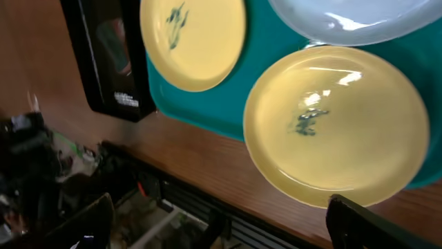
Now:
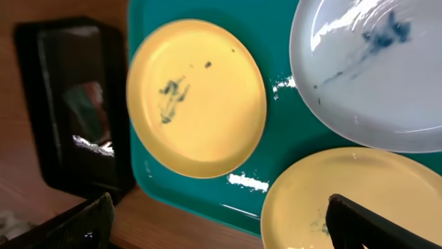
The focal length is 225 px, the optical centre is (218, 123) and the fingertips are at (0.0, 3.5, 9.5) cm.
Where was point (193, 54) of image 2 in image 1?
out of view
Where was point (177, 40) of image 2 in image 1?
out of view
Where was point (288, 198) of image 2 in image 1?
[267, 103]
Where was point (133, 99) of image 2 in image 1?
[146, 29]
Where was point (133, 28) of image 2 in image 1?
out of view
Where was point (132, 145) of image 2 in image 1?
[149, 72]
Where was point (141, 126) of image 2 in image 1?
[155, 53]
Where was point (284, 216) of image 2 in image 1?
[264, 121]
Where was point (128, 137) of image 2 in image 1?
[145, 65]
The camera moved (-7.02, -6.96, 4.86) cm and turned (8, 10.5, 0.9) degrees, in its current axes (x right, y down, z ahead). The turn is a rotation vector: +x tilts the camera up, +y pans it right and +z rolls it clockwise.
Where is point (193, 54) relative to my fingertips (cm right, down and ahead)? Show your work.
Match in image 1: out of view, so can't triangulate
Depth by eye ≈ 26.9 cm
Right of the camera = (x - centre x) · depth / focal length = (193 - 218) · 26.9 / 225 = -3.0 cm
Down from the camera = (y - centre y) · depth / focal length = (54 - 123) · 26.9 / 225 = -8.2 cm
Offset = (right, down, depth) - fingertips = (-3.0, -8.2, 26.9) - (0.0, 3.5, 9.5) = (-3.0, -11.7, 17.4) cm
Would the fingertips close on that exact spot? no
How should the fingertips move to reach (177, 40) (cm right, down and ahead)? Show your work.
Match in image 1: out of view, so can't triangulate
Depth by eye ≈ 27.0 cm
Right of the camera ≈ -5.1 cm
Down from the camera ≈ -10.0 cm
Offset = (right, down, depth) - fingertips = (-5.1, -10.0, 27.0) - (0.0, 3.5, 9.5) = (-5.1, -13.5, 17.5) cm
Would the fingertips close on that exact spot? no
